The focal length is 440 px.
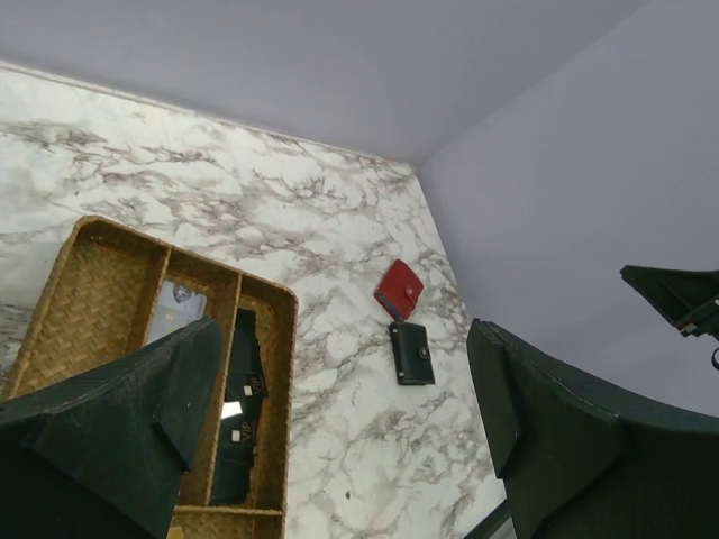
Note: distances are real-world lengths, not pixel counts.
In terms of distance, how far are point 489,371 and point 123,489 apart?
0.323 feet

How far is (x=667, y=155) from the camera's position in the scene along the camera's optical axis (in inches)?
28.87

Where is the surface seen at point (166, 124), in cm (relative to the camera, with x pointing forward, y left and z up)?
(60.2, 27.1, 20.8)

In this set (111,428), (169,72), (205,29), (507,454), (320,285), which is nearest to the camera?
(111,428)

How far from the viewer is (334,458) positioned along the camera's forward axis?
576mm

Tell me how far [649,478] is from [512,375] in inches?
2.09

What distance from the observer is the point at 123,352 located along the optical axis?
44.9 centimetres

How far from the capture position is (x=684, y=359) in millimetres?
727

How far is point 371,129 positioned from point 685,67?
0.533 metres

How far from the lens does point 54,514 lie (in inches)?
2.84

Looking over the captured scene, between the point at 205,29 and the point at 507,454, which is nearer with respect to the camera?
the point at 507,454

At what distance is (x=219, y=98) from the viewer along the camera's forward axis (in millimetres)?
642

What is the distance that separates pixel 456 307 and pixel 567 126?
0.413 metres

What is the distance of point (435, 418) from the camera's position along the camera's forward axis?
74.4 cm

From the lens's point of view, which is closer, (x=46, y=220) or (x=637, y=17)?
(x=46, y=220)

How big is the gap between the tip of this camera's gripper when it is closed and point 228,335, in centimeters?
36.0

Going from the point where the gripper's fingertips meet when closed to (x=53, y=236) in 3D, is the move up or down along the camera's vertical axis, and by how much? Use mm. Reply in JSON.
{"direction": "up", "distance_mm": 59}

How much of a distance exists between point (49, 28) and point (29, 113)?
9.4 cm

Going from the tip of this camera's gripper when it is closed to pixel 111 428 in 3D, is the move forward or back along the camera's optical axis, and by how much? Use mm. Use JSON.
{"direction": "back", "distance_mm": 62}

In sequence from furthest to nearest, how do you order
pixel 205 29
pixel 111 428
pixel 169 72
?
pixel 169 72
pixel 205 29
pixel 111 428

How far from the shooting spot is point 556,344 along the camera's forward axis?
862mm

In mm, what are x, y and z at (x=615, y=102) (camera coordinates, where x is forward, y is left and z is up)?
(782, -452, 309)

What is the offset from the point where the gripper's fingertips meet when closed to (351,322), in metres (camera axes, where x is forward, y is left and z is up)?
(0.546, 0.013, -0.056)

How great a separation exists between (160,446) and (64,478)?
0.035 meters

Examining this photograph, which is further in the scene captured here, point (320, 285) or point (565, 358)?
point (565, 358)

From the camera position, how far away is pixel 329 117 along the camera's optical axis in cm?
76.8

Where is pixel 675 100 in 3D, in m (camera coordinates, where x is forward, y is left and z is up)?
(0.722, -0.518, 0.290)
